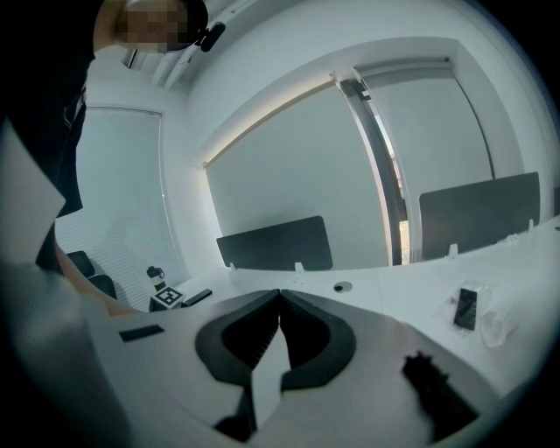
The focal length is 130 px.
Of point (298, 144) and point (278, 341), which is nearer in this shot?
point (278, 341)

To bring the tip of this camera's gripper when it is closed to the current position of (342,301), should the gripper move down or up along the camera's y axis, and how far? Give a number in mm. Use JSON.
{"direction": "down", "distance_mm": 186}

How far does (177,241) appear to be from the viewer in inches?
35.04

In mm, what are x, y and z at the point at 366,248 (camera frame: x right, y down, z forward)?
(423, 123, 587)

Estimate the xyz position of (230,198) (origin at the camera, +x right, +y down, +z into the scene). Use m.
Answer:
(-0.412, -0.205, 1.019)

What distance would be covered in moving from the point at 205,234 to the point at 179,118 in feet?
4.126

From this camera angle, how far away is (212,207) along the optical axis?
1.200m

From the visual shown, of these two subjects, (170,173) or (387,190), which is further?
(170,173)

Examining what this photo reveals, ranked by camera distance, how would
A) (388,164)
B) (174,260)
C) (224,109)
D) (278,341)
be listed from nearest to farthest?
(278,341) → (388,164) → (224,109) → (174,260)

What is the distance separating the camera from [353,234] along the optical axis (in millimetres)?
608

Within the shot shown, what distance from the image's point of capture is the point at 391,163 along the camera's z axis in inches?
22.17

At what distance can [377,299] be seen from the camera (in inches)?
11.72

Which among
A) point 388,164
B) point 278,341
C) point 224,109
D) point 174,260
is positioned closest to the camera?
point 278,341

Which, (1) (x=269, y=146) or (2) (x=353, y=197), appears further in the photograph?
(1) (x=269, y=146)

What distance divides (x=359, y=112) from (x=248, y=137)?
2.368ft

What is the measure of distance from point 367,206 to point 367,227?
0.101 meters

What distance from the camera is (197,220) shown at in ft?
3.480

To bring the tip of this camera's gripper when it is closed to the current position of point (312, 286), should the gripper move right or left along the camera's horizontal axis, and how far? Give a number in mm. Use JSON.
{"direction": "right", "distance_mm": 128}

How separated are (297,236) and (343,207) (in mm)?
271

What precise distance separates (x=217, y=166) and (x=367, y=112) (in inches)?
46.43

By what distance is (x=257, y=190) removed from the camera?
2.824ft

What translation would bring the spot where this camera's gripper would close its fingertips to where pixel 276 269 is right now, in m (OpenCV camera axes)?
(-0.017, 0.193, 0.581)

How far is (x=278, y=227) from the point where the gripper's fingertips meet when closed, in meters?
0.512

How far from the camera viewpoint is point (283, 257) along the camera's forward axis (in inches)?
25.49

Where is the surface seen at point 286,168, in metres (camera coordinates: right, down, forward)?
(0.029, -0.317, 0.725)

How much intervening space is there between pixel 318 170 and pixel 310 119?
0.294 metres

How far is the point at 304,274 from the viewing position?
58.3 cm
